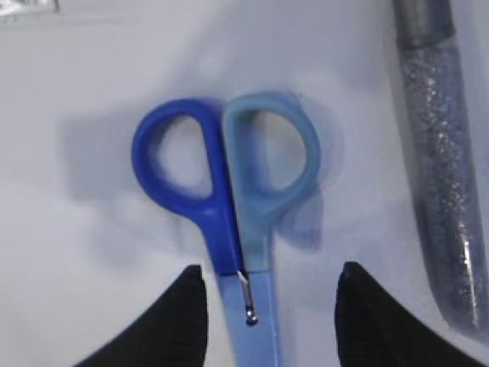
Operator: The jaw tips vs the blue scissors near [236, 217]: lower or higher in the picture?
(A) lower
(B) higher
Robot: (A)
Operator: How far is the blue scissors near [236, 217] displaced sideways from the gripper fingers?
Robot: left 10 mm
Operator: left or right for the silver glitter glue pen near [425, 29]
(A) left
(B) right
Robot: (B)
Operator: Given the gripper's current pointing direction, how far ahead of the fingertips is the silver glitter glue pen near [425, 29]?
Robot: 6 mm
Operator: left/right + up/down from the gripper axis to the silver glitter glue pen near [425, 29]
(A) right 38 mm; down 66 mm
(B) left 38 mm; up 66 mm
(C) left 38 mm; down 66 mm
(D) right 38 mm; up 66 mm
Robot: (D)
